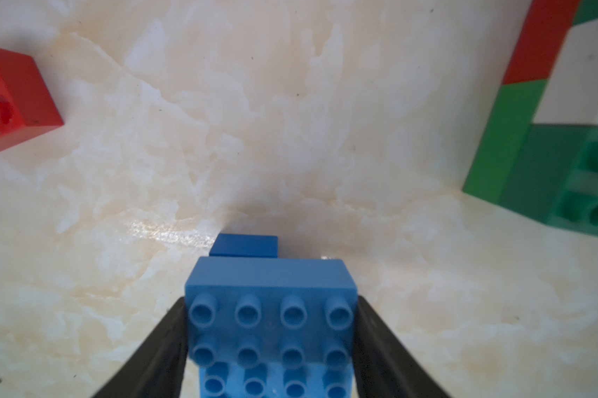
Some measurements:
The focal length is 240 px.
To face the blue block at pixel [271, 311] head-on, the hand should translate 0 millimetres to the left and 14 millimetres up.
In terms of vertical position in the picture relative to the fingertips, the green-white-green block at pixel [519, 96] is further up.
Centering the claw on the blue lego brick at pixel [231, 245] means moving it 19 millimetres to the left and 12 millimetres up.
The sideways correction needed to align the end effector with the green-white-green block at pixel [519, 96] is 101 millimetres to the right.
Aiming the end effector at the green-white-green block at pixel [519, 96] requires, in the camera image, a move up.
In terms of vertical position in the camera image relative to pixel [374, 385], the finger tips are further up.
